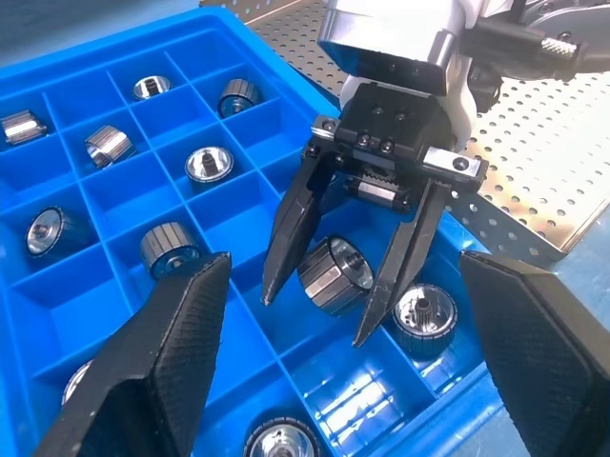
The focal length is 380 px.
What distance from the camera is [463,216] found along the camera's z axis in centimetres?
26.3

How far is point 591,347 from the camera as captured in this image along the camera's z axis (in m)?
0.060

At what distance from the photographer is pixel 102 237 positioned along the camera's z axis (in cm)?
22.4

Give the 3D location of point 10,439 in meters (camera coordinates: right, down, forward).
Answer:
(-0.117, 0.083, 0.147)

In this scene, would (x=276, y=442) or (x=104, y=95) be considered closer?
(x=276, y=442)

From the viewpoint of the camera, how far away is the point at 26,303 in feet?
0.676

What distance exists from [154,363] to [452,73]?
122mm

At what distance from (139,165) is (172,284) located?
212 millimetres

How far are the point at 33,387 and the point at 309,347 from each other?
132 millimetres

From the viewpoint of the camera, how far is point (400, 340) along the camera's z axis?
204 mm

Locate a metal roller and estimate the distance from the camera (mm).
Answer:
(334, 273), 179 mm

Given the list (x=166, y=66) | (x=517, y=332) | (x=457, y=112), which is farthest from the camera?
(x=166, y=66)

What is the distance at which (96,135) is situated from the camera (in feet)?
0.883

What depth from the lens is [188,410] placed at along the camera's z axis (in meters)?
0.071

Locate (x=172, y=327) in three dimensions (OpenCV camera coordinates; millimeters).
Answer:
(-24, 17, 66)

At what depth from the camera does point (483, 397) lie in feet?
0.510

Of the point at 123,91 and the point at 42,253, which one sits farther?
the point at 123,91

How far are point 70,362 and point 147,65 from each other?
0.252 meters
